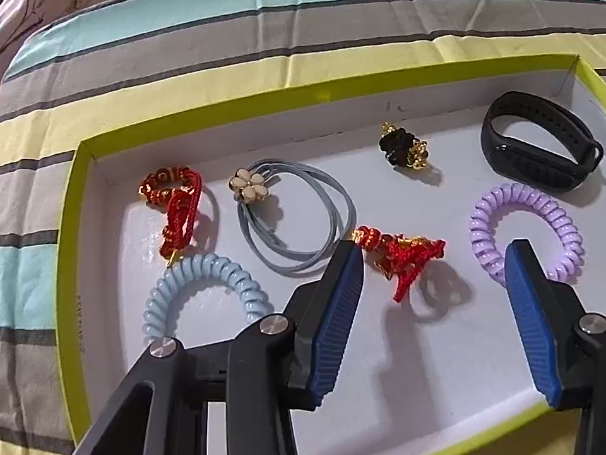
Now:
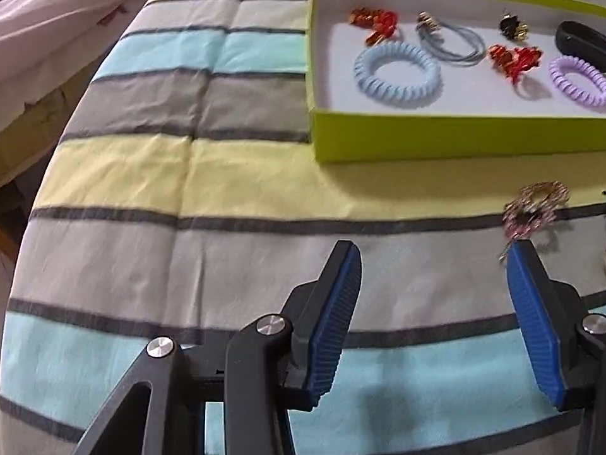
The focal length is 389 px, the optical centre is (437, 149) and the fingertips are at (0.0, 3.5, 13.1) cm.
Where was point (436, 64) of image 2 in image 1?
[258, 293]
